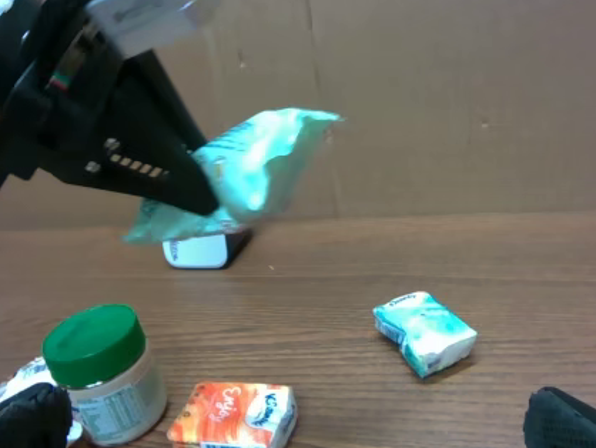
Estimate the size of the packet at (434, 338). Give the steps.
Physical size: about 7.0 cm
Edges: (398, 298), (456, 363)
Size in pixels = sqrt((456 - 398)^2 + (363 - 298)^2) = 87 px
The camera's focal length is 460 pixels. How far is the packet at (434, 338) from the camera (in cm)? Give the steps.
Depth = focal length * physical size / size in pixels = 460 * 7.0 / 87 = 37.0 cm
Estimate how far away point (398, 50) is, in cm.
54.0
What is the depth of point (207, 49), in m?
0.601
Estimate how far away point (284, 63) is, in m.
0.582
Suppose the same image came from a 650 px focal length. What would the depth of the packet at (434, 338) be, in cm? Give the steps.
Depth = focal length * physical size / size in pixels = 650 * 7.0 / 87 = 52.3 cm
